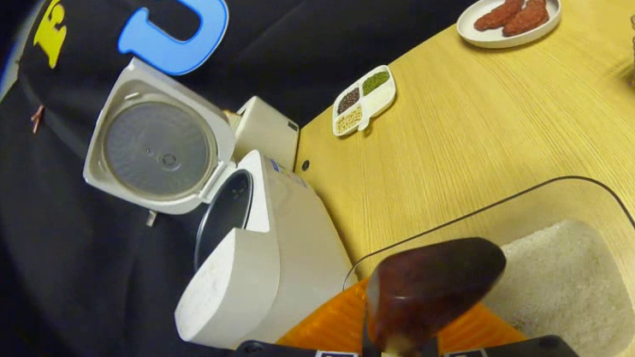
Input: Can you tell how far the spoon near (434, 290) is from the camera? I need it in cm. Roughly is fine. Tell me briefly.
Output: Around 6 centimeters.
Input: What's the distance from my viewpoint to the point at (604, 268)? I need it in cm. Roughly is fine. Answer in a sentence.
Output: It's about 11 centimeters away.
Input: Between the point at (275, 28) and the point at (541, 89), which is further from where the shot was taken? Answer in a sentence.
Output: The point at (275, 28) sits farther back.
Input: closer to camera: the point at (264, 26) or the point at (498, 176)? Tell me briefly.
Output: Closer: the point at (498, 176)
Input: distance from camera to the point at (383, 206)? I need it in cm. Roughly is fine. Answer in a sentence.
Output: It's about 37 centimeters away.
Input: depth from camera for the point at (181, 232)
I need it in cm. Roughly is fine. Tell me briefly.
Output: Looks like 86 centimeters.
